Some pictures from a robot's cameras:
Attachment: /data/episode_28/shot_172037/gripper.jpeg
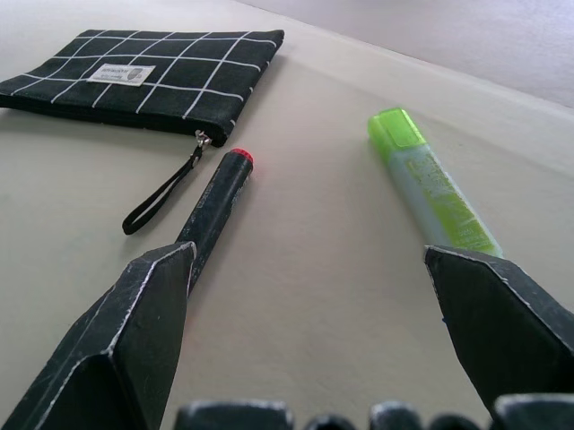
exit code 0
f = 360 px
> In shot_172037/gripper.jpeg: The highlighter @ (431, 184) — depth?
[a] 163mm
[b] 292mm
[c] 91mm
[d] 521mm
[a] 163mm
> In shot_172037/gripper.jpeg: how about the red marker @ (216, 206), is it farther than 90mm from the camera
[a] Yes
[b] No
[a] Yes
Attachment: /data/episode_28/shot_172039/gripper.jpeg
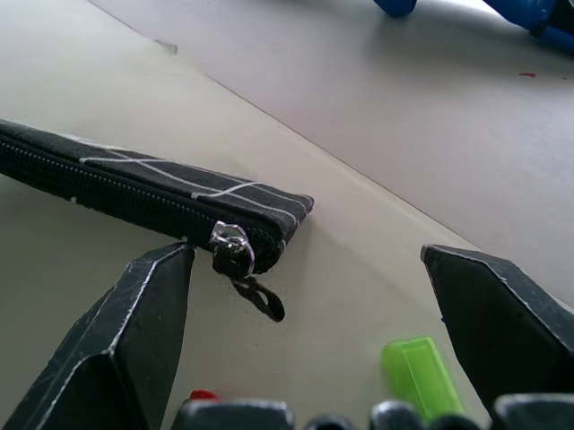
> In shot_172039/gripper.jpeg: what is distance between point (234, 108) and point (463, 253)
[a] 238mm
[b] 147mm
[a] 238mm
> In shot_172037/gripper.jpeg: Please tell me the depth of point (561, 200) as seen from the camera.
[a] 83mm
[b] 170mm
[b] 170mm
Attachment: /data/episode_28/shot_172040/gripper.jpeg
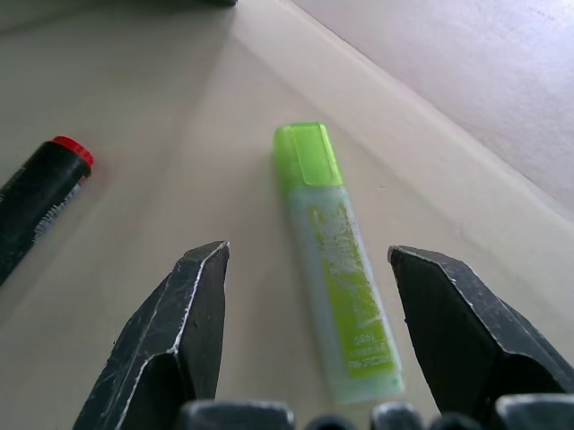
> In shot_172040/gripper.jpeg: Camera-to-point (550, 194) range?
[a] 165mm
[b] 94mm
[a] 165mm
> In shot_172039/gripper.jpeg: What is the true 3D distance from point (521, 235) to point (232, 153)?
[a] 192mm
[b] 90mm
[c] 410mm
[a] 192mm
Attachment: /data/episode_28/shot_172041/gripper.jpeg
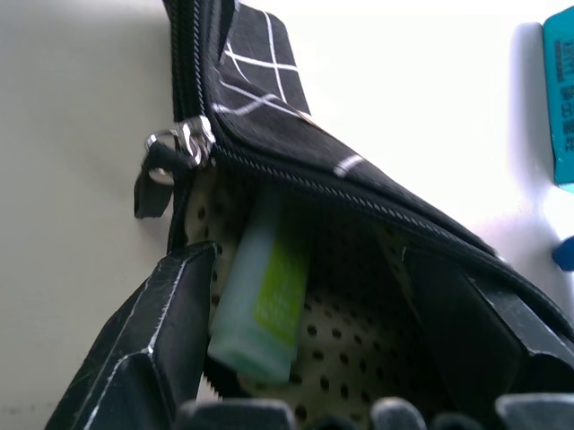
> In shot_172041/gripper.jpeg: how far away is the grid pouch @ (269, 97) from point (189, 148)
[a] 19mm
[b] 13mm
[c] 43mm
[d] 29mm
[c] 43mm
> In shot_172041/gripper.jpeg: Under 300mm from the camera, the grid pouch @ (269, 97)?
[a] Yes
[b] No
[a] Yes
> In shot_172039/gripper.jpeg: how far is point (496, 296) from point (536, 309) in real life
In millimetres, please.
8mm
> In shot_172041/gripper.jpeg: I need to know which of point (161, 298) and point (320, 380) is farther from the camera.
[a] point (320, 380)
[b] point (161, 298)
[a] point (320, 380)
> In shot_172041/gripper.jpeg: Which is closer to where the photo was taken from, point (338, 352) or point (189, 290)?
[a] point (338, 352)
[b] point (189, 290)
[b] point (189, 290)
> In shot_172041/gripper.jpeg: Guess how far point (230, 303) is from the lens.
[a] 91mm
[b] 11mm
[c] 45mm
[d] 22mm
[a] 91mm
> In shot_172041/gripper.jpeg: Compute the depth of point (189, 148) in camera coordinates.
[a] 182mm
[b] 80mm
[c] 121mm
[b] 80mm
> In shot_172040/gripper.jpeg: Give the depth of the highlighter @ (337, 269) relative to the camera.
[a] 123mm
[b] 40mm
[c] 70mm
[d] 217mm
[a] 123mm
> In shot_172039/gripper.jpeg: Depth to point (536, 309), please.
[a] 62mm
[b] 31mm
[a] 62mm
